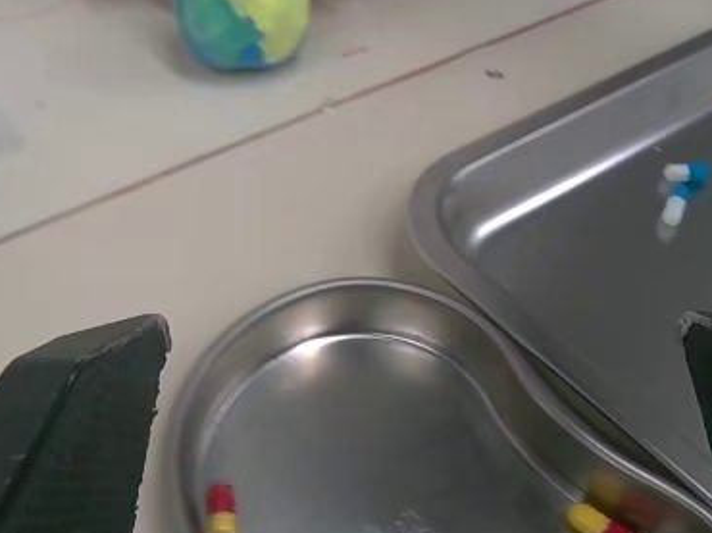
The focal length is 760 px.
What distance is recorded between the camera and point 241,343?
0.231m

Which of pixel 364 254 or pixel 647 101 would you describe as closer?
pixel 364 254

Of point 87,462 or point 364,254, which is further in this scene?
point 364,254

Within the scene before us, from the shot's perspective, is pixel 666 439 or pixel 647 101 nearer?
pixel 666 439

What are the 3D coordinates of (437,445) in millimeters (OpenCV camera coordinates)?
(25, 54, 227)

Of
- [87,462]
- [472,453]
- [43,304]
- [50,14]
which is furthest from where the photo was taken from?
[50,14]

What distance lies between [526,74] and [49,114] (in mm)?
231

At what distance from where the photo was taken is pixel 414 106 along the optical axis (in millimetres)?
357

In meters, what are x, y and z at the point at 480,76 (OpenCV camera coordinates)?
(0.062, -0.095, 0.378)

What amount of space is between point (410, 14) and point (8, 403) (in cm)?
39.1

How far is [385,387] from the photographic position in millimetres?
241

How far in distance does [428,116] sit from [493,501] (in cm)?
19.2

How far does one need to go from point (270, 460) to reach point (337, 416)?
0.025 metres

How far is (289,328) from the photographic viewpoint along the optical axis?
24.2 centimetres

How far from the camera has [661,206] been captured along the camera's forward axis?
311 mm

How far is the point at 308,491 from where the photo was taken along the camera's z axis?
217mm

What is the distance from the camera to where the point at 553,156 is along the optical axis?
0.313 metres

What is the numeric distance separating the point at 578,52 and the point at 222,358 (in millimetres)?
270

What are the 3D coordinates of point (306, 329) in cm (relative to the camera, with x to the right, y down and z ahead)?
(-1.6, 2.1, 24.5)

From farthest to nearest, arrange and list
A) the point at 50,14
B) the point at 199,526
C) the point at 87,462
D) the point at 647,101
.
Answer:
the point at 50,14, the point at 647,101, the point at 199,526, the point at 87,462

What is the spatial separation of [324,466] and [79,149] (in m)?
0.188

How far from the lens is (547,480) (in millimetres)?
218

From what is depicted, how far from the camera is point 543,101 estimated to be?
36.3 centimetres
